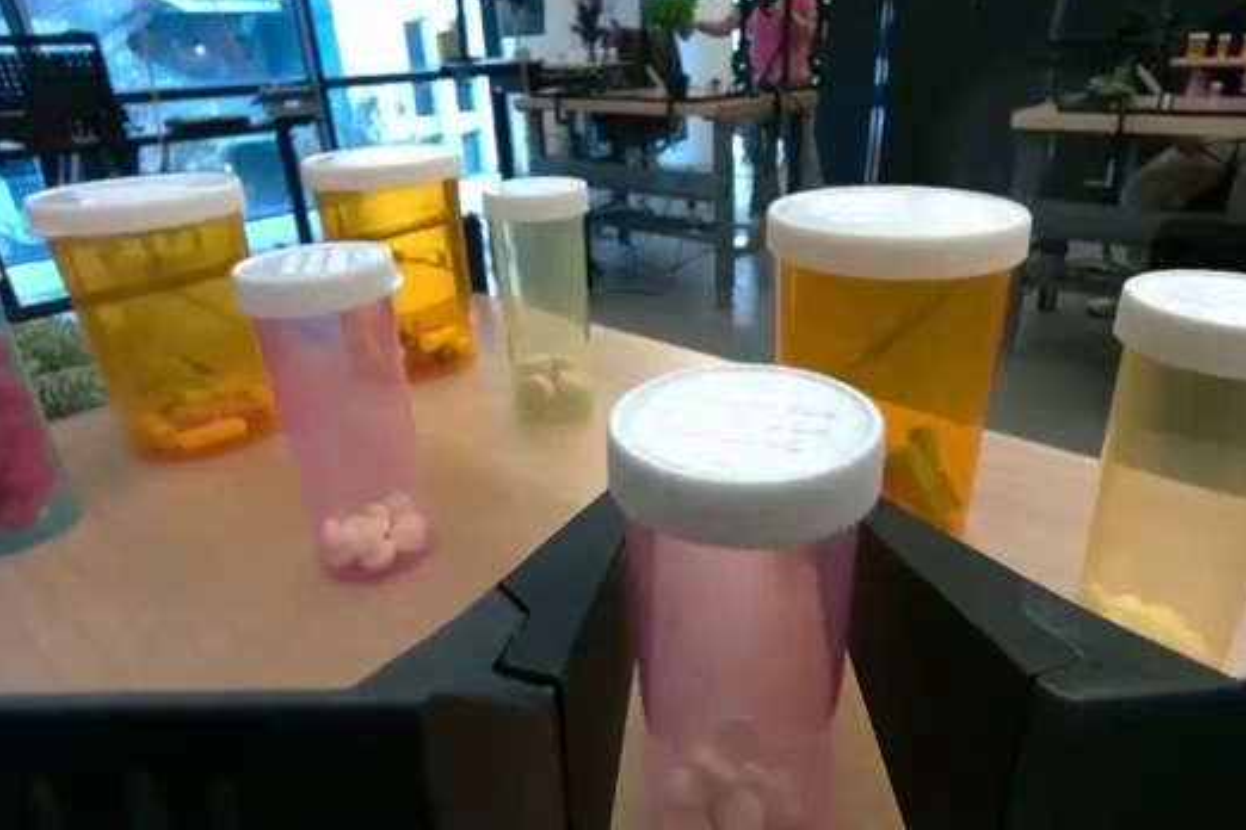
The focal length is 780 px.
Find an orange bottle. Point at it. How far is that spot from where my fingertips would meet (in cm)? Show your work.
Where the fingertips would meet: at (751, 530), depth ~ 10.9 cm
Orange bottle: at (898, 330), depth ~ 12.8 cm
Forward = object depth - fingertip depth = 12.8 - 10.9 = 1.9 cm
Right of the fingertips ~ 2.6 cm
Down from the fingertips ~ -3.0 cm
Distance = sqrt(forward**2 + right**2 + down**2) = sqrt(1.9**2 + 2.6**2 + (-3.0)**2) = 4.4 cm
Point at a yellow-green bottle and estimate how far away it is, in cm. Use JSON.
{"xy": [1220, 459], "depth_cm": 10.4}
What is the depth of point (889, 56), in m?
3.645
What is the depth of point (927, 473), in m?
0.142
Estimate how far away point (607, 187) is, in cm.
329.2
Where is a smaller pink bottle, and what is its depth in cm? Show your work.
Pixel: (352, 401)
Opposite edges: (305, 246), (401, 568)
Apparent size = sqrt((401 - 305)**2 + (568 - 246)**2) = 336 px
Actual size ~ 6.5 cm
Depth = focal length * actual size / apparent size = 780 * 6.5 / 336 = 15.1 cm
